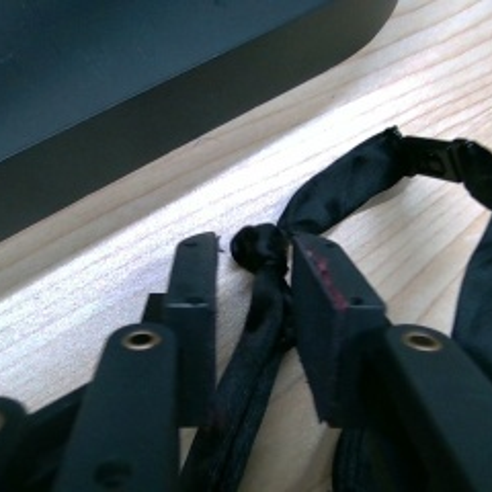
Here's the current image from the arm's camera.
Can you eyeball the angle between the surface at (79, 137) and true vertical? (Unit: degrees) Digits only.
2
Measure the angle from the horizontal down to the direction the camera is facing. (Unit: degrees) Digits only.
66
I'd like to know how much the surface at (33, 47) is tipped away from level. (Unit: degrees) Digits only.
1
